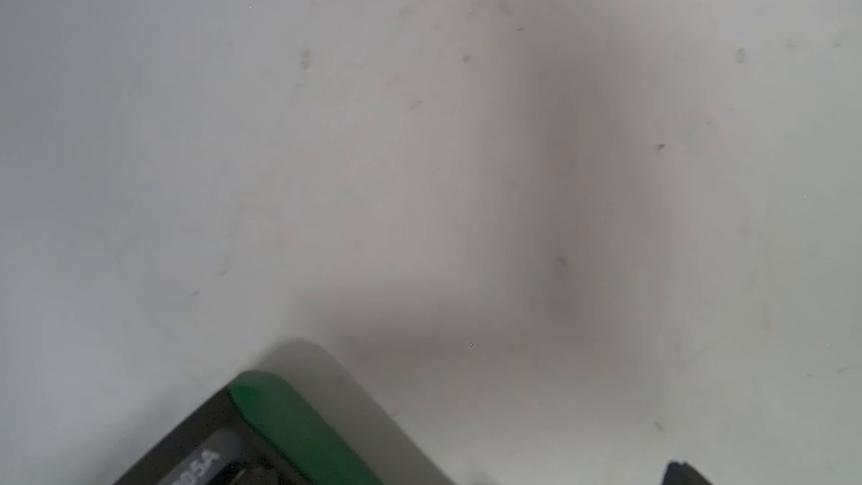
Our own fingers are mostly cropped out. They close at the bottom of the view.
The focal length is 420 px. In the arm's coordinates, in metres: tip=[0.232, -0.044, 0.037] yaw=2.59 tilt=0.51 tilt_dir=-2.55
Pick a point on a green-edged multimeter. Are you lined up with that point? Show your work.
Green-edged multimeter: pixel (320, 462)
Going straight down, the gripper lands at: (449, 426)
Error right in the picture ≈ -0.035 m
Error up in the picture ≈ 0.001 m
Picture right, in the arm's axes = (cos(yaw), sin(yaw)) = (cos(2.59), sin(2.59)) = (-0.852, 0.524)
Picture up, in the arm's axes = (-sin(yaw), cos(yaw)) = (-0.524, -0.852)
Move = error right × picture right + error up × picture up = -0.035 × (-0.852, 0.524) + 0.001 × (-0.524, -0.852) = (0.029, -0.019) m
Target = tip + move = (0.232, -0.044) + (0.029, -0.019) = (0.261, -0.063) m
Length of the move = √(0.029² + (-0.019)²) = 0.035 m
Lined up (within 0.02 m)? 0.035 ≥ 0.02, so no
